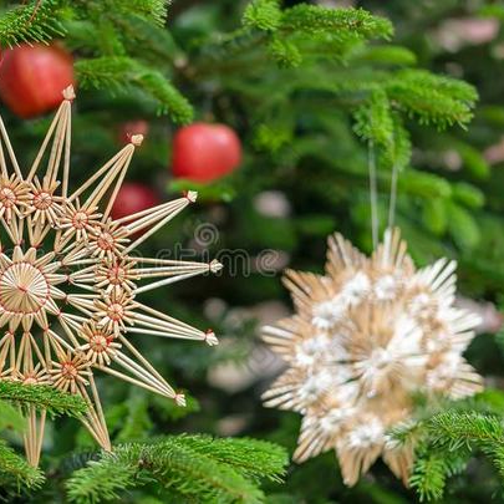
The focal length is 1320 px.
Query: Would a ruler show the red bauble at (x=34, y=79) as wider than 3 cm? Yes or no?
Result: Yes.
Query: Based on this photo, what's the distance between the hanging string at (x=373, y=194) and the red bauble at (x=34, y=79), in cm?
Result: Approximately 22 cm.
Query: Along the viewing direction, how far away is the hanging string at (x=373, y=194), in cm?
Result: Approximately 80 cm.
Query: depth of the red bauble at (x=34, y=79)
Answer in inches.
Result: Approximately 32 in.
